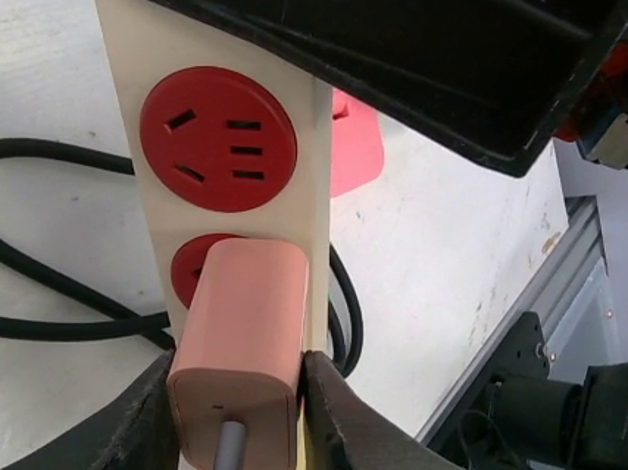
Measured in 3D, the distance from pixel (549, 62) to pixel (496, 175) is 41.1 centimeters.
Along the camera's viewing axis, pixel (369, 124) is 34.1 centimeters out.
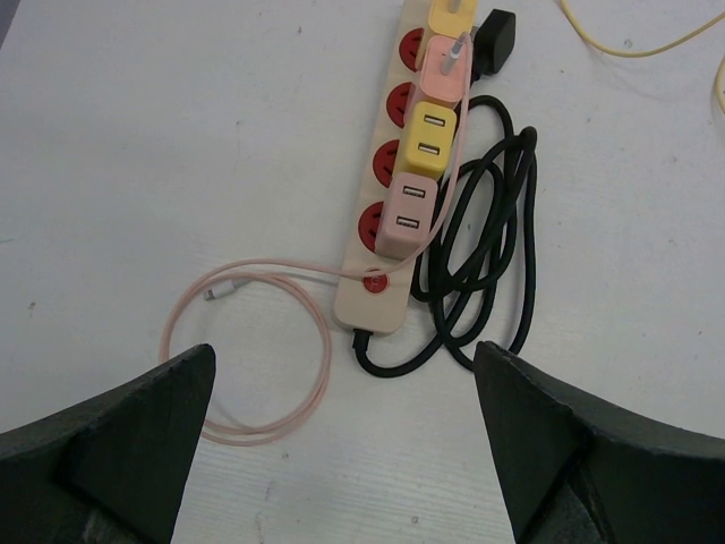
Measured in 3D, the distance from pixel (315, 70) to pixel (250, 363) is 21.9 centimeters.
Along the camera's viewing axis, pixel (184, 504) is 27.1 centimeters out.
